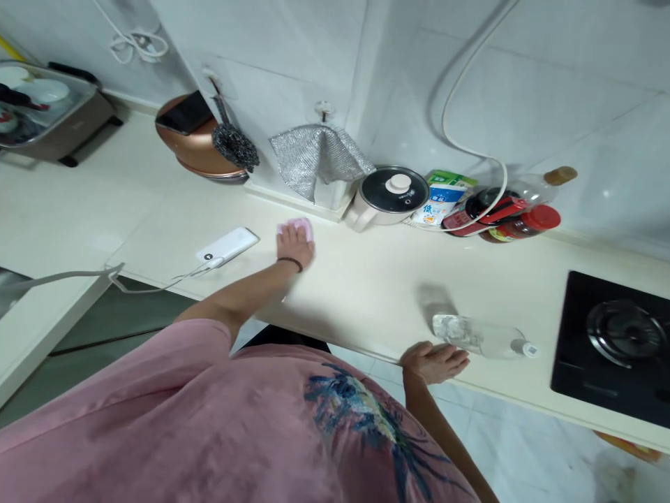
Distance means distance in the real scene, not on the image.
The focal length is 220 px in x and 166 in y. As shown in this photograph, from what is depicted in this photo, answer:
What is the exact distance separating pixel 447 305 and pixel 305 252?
0.414 meters

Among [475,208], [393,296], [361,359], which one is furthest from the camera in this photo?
[361,359]

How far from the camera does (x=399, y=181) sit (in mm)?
497

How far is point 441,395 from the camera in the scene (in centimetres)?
139.7

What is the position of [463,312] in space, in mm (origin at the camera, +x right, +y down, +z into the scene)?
(343, 217, 606)

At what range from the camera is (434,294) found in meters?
0.601

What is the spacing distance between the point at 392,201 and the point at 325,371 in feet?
1.666

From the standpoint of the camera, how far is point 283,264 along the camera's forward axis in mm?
495

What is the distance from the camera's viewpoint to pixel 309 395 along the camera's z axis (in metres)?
0.195

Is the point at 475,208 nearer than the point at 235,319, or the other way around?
the point at 235,319

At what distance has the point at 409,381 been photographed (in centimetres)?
48.9

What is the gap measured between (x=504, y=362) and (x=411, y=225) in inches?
20.51

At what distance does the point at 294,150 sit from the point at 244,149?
12.2 cm

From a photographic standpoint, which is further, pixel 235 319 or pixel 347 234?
pixel 347 234

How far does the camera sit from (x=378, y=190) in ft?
1.859

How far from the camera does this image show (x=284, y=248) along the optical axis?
57.0cm

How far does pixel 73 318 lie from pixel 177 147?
61.9 cm

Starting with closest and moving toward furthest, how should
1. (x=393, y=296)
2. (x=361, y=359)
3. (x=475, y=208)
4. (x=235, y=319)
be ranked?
(x=235, y=319) < (x=475, y=208) < (x=393, y=296) < (x=361, y=359)

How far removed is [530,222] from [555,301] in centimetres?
34.2

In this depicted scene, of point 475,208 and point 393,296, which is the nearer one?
point 475,208

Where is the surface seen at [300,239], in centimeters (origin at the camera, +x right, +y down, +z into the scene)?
(-9.4, -4.4, 59.0)

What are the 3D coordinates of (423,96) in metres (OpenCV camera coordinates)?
(0.151, -0.350, 0.381)

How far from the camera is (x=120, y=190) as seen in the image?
23.82 inches
